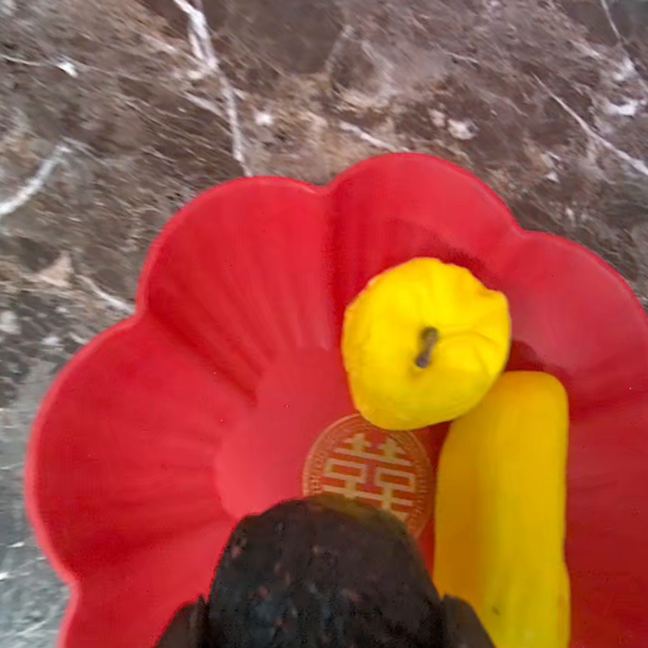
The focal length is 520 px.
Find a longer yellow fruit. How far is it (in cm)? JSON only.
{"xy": [503, 459], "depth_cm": 19.6}
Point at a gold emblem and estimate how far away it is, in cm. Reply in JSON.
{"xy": [370, 465], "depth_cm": 23.7}
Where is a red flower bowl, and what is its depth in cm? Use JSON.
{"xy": [190, 407], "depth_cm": 21.7}
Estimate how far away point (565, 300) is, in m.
0.23
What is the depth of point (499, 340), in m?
0.19
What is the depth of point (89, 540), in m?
0.18
